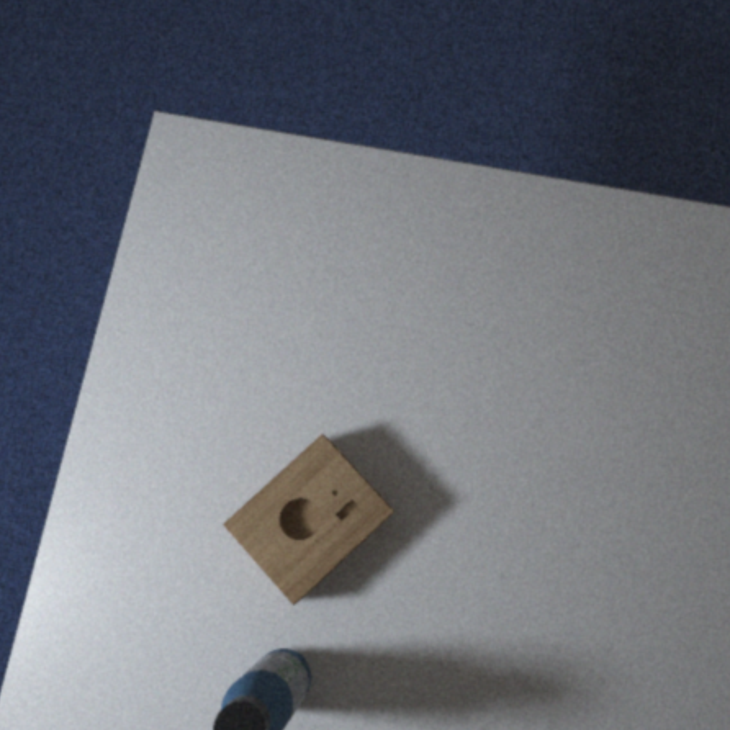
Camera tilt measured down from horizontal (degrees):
77
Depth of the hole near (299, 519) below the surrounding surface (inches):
0.5
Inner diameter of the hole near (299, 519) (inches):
1.2
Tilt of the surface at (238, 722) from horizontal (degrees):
0
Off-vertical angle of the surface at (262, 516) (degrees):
90
